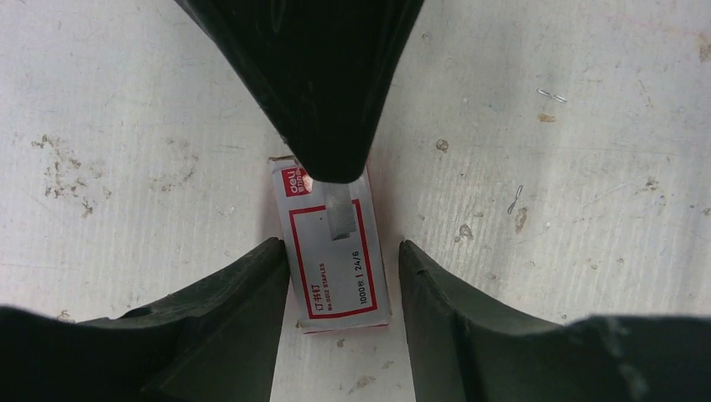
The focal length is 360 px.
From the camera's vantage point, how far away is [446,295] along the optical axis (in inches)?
3.42

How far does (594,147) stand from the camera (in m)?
0.147

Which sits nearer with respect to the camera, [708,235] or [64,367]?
[64,367]

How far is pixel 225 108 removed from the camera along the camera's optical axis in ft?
0.489

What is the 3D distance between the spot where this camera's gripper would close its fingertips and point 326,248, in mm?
13

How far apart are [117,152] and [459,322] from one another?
0.503 ft

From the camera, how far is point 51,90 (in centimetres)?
15.0

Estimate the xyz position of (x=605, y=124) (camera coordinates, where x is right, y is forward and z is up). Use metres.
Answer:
(0.102, 0.145, 0.033)

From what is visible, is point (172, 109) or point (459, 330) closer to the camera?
point (459, 330)

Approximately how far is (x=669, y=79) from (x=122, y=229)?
0.768ft

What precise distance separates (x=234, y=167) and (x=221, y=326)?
8.9 cm

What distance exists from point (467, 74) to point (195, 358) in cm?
13.6

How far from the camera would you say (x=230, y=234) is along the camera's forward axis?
0.506ft

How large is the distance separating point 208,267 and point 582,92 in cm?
17.1

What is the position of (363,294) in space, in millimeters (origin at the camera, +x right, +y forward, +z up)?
(4, 140, -34)

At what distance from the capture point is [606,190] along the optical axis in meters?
0.148

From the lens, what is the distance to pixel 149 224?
0.155 metres

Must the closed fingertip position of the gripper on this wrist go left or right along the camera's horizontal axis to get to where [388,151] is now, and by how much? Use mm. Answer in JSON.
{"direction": "right", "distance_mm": 19}

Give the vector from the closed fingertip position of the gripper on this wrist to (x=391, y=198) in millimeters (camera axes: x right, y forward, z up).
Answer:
(21, 1, 20)

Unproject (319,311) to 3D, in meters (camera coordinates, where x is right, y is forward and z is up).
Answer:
(-0.013, 0.141, -0.041)

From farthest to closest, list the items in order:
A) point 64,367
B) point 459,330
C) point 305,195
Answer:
point 305,195
point 459,330
point 64,367

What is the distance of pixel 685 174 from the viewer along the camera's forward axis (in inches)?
5.77

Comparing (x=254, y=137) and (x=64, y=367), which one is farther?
(x=254, y=137)

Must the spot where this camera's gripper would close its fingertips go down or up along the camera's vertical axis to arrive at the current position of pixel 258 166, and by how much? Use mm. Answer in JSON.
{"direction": "up", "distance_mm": 33}

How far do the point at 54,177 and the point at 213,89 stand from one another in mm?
80

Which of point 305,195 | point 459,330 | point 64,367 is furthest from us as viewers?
point 305,195

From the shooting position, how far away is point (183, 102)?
0.149 m
